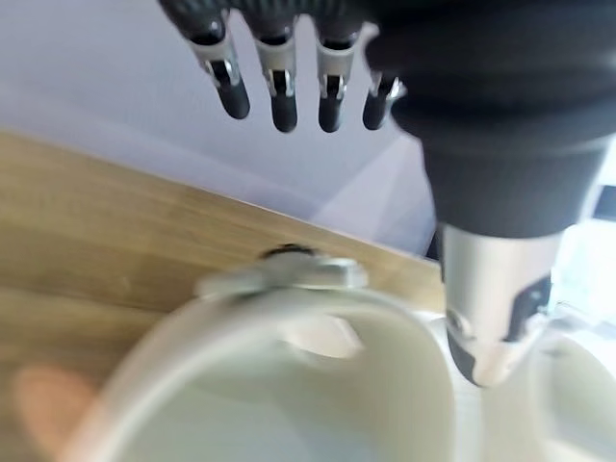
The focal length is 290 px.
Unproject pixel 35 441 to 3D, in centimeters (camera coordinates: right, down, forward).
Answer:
(-14.7, 11.2, 14.6)

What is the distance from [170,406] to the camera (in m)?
0.139

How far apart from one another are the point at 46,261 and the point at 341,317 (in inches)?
5.90

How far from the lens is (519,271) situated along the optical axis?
0.205 ft

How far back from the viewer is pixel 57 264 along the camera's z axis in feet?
0.480

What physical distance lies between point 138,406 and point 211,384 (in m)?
0.062

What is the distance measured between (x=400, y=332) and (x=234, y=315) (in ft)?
0.227

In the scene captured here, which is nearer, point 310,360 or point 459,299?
point 459,299

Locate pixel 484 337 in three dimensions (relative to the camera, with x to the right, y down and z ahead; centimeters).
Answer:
(4.6, 3.0, 7.8)

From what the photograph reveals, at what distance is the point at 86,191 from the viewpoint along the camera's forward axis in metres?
0.147

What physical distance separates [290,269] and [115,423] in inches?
3.28

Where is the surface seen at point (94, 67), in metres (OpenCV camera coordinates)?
(-0.143, -0.105, 0.187)

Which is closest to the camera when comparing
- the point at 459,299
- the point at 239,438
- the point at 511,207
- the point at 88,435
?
the point at 511,207

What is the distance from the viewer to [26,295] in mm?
144

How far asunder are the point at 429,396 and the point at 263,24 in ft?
0.492

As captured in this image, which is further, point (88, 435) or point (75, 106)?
point (75, 106)

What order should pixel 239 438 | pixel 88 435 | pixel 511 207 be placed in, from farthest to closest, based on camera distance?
pixel 239 438
pixel 88 435
pixel 511 207

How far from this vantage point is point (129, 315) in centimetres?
16.2

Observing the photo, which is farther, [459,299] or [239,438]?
[239,438]

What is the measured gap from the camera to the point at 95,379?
160mm

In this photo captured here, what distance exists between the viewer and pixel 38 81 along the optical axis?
0.177 meters

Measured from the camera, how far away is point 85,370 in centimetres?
15.8

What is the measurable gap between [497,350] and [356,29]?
93 mm
